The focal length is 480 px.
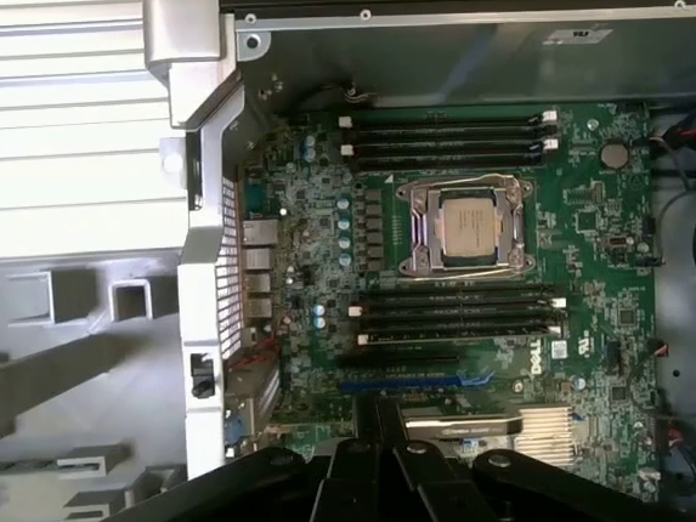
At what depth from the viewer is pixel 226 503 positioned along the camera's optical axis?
0.09 metres

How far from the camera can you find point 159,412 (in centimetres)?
37.1

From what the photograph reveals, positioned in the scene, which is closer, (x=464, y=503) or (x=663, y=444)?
(x=464, y=503)

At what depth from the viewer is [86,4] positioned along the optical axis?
0.38 meters

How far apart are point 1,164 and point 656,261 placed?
513 mm

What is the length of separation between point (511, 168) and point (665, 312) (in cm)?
15.9

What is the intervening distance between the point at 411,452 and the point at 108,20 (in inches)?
16.15

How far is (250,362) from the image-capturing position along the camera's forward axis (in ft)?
1.03

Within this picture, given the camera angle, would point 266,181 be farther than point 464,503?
Yes

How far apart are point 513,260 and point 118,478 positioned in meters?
0.35

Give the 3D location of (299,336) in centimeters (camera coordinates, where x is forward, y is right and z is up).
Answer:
(35.8, -3.6, -5.7)

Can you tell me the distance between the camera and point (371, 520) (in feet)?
0.26

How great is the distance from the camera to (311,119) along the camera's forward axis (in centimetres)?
35.7

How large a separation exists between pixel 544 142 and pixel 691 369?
20.6 centimetres

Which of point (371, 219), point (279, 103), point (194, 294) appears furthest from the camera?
point (371, 219)

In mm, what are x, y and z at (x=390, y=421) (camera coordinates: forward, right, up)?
(128, 11, -43)

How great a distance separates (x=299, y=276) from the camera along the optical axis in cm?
35.3

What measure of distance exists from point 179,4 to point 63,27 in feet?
0.78

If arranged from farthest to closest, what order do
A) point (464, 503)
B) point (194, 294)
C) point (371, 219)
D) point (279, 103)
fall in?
1. point (371, 219)
2. point (279, 103)
3. point (194, 294)
4. point (464, 503)

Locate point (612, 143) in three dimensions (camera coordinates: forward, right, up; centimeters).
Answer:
(35.9, 19.8, 8.8)

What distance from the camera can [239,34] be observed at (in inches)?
8.27

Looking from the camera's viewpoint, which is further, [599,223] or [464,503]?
[599,223]

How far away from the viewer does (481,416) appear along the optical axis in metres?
0.29
